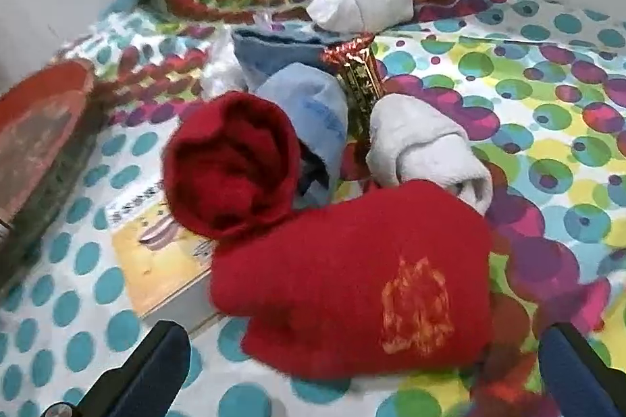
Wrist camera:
[request] If I flick the yellow box at (157, 246) sideways toward whichever left-or-right border of the image is farthest, does it go right or left?
[reply] right
[request] To grab the folded red sock at (359, 280) from the side while staying clear of the rolled red sock at (234, 165), approach from its right or left side, camera's view?
[reply] right
[request] If something struck the yellow box at (157, 246) on its left as seen in the photo, would the yellow box at (157, 246) move toward the edge or the middle of the frame?
[reply] the middle
[request] Would a line sliding down from the top of the photo reach the folded red sock at (359, 280) before the rolled red sock at (234, 165)?
[reply] no
